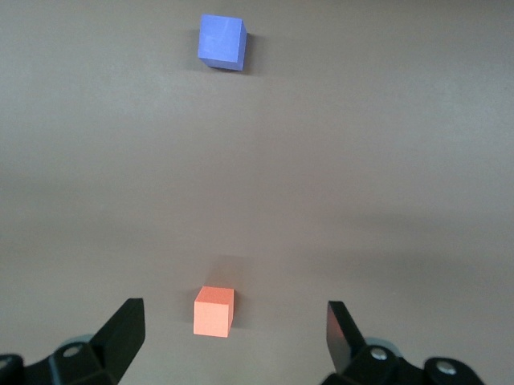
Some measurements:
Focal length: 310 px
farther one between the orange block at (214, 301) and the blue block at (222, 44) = orange block
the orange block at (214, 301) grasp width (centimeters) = 6.5
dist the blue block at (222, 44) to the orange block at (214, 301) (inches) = 16.4
